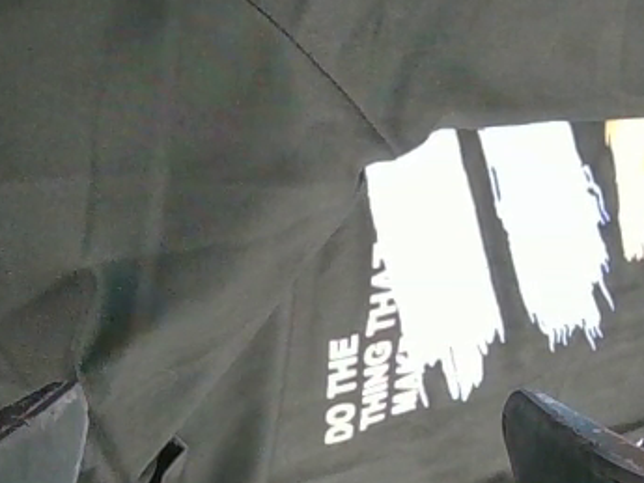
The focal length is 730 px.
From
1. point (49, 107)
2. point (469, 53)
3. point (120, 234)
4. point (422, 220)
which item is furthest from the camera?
point (422, 220)

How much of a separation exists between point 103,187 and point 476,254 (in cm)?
15.4

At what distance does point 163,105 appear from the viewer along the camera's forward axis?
0.189 meters

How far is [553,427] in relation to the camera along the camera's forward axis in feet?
0.389

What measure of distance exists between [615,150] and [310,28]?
0.502ft

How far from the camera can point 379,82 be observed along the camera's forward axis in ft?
0.727

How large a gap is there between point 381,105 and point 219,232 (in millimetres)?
63

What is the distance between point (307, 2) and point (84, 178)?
0.074m

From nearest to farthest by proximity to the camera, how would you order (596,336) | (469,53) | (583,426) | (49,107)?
(583,426) < (49,107) < (469,53) < (596,336)

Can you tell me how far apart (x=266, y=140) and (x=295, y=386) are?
0.113 m

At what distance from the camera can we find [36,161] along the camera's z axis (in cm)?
18.3

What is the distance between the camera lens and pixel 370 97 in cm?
22.3

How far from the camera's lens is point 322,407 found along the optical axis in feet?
0.975

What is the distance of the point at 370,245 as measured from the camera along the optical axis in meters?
0.258

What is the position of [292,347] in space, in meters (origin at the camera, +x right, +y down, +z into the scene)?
(-0.011, 0.040, 0.268)

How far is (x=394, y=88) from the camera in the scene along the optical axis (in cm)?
22.5

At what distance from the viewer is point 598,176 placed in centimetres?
29.9

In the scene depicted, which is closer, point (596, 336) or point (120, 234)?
point (120, 234)

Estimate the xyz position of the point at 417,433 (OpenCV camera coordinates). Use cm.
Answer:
(4.6, 9.2, 34.4)

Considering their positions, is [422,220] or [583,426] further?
[422,220]

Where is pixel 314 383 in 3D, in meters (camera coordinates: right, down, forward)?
(-0.003, 0.056, 0.286)

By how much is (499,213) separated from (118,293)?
0.149 metres

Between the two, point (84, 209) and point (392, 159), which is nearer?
point (84, 209)
